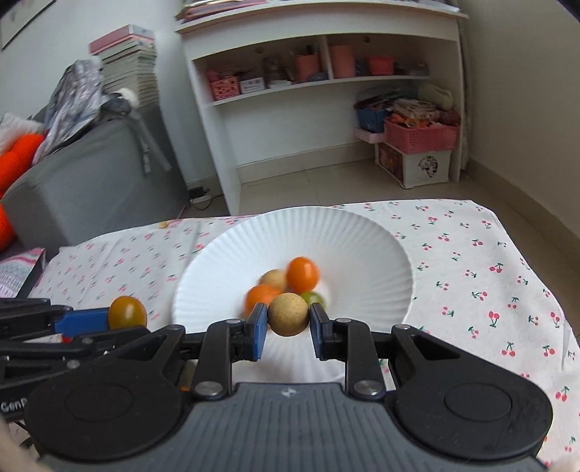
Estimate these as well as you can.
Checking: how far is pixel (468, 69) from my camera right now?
About 28 in
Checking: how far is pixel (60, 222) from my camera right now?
About 16 in
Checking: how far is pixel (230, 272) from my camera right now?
About 11 in
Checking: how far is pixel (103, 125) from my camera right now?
About 24 in
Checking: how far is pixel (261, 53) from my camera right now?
About 37 in
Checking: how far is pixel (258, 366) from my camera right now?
About 7 in
